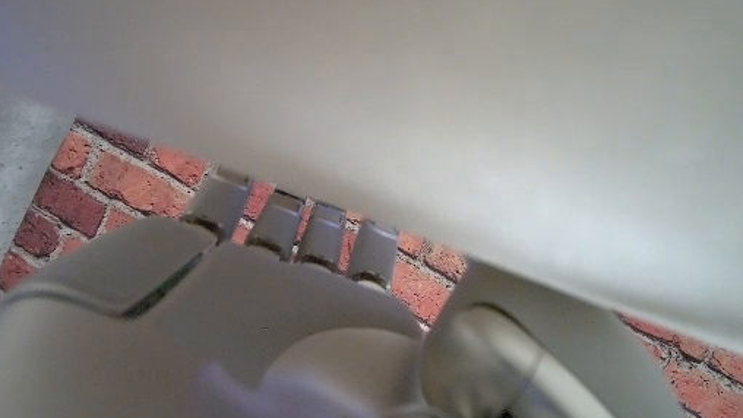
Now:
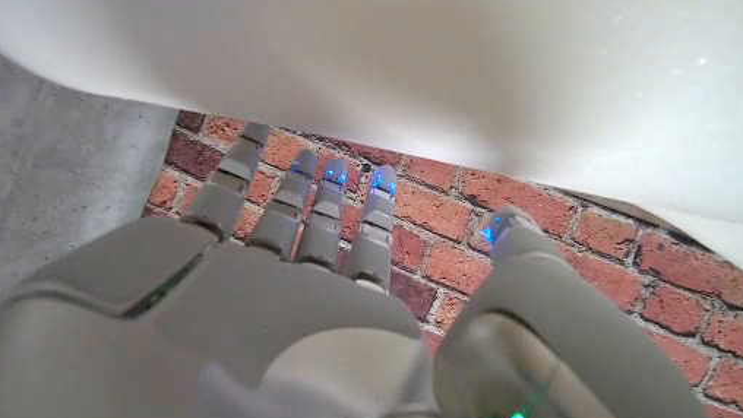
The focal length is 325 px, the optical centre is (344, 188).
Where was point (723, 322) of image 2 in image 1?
[677, 372]
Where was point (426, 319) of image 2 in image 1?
hidden
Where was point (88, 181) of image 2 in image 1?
out of view
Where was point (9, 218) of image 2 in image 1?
out of view
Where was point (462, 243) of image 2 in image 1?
[419, 259]
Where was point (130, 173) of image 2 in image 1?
[37, 127]
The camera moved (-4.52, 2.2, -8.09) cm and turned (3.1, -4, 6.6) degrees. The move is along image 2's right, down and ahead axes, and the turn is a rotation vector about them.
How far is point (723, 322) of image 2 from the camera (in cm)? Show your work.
Same point in image 1: (677, 372)
Lens distortion: small, but non-square pixels can throw off triangulation
Depth ≈ 51.5 cm
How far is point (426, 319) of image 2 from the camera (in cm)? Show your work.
Same point in image 1: hidden, so can't triangulate
Depth ≈ 55.6 cm
